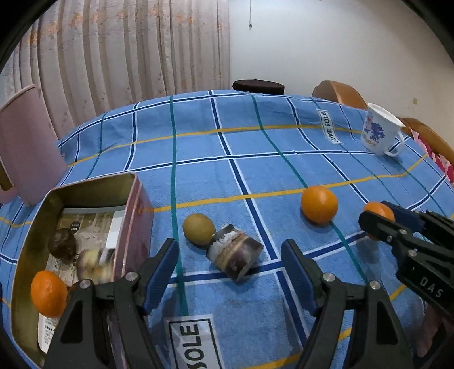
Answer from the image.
Figure out whether the tin or the cut chunk is nearer the camera.
the cut chunk
What width must the gripper clear to close on the cut chunk? Give it in millimetres.
33 mm
Please compute the straight-line distance between the tin at (x=84, y=204) and the cut chunk at (x=235, y=255). Give it in millimetres.
189 mm
